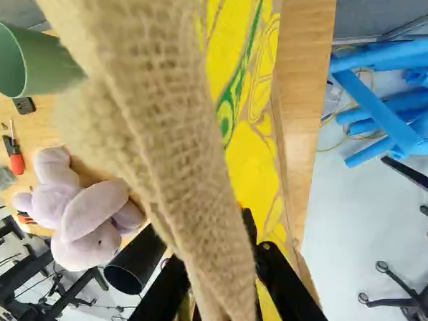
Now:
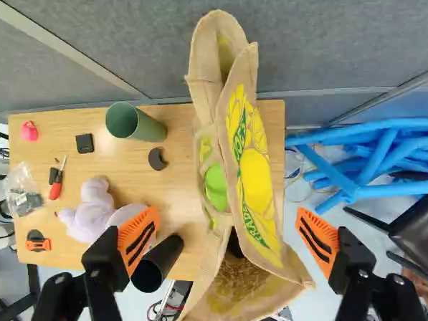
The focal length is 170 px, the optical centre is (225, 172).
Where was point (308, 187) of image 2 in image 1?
[341, 132]
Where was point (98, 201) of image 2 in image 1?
[55, 182]
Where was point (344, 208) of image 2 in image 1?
[383, 159]
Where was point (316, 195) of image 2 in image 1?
[351, 143]
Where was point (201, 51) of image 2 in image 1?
out of view
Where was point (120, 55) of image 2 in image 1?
out of view
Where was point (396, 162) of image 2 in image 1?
out of view
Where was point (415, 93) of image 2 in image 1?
out of view
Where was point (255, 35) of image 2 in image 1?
out of view
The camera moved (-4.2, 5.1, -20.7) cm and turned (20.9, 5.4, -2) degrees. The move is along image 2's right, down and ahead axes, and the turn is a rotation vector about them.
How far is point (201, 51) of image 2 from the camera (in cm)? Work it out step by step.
Same point in image 1: out of view, so can't triangulate
Depth by eye ≈ 28.1 cm
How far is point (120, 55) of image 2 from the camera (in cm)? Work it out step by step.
Same point in image 1: out of view, so can't triangulate
Depth by eye ≈ 37.1 cm
